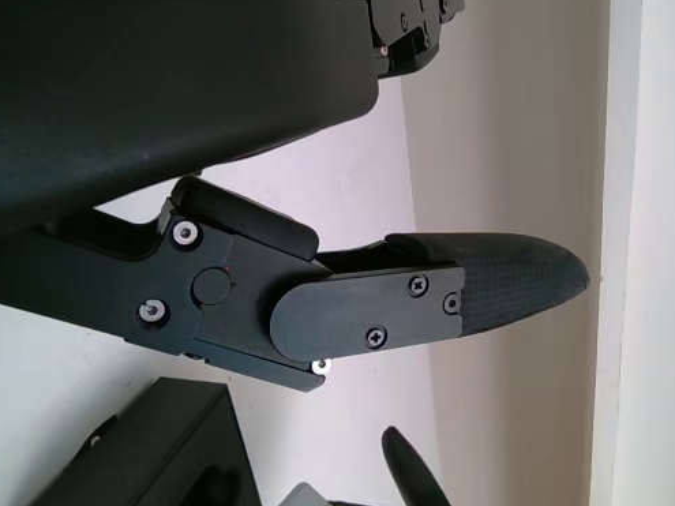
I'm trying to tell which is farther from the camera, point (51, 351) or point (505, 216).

Point (505, 216).

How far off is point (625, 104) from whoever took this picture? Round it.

0.31 m.

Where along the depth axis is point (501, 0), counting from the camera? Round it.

0.34 m.

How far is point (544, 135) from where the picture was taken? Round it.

0.36 m.

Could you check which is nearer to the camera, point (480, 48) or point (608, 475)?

Point (480, 48).

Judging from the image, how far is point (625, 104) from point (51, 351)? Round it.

0.32 m.

